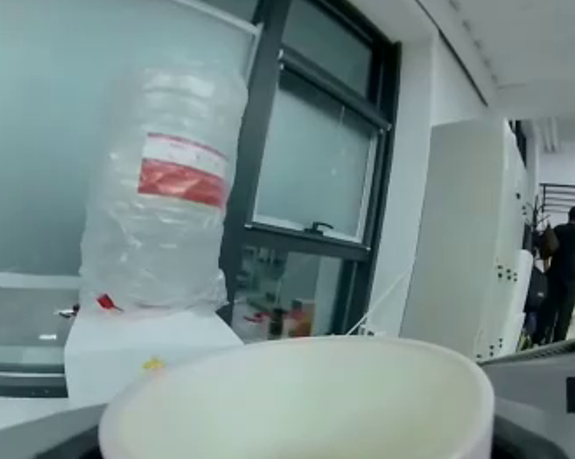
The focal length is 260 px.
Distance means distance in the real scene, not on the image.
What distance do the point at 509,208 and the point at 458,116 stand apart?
889 millimetres

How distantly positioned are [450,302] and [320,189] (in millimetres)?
870

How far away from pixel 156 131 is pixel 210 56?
2.760 feet

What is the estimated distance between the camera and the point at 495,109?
2056mm

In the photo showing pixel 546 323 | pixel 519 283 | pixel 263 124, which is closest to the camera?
pixel 263 124

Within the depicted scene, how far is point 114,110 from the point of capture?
1.231 ft

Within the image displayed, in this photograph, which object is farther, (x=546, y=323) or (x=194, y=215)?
(x=546, y=323)

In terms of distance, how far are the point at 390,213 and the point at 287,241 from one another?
693 millimetres

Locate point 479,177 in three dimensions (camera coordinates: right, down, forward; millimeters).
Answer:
(927, -284, 1116)

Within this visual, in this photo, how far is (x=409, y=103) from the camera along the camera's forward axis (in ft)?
4.952

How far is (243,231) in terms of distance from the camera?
1.046 m

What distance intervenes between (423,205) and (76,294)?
1.616m

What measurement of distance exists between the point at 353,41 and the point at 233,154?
167.2 centimetres

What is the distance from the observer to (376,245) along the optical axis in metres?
1.515

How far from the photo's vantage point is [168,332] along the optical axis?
0.397 metres

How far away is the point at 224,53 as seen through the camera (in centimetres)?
103.2

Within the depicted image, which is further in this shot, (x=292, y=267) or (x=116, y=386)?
(x=292, y=267)

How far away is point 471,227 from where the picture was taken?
111.0 cm

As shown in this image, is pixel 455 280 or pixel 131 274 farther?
pixel 455 280

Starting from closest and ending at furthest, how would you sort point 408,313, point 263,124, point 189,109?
point 189,109 → point 263,124 → point 408,313

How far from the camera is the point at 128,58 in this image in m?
0.821

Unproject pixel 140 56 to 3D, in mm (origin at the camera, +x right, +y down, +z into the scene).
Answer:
(-537, -648, 846)

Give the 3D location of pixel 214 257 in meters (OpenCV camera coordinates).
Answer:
(-0.144, 0.053, 0.508)
